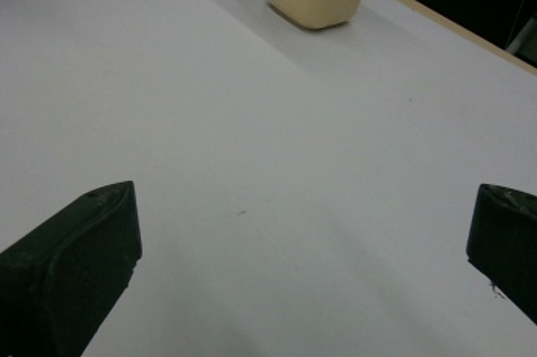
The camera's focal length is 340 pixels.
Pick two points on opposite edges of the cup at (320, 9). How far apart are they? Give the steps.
True size ≈ 8.4 cm
Opposite edges: (276, 9), (356, 9)
Apparent size = 356 − 276 = 80 px
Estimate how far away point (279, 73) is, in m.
0.283
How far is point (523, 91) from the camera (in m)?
0.345
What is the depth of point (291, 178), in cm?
21.1
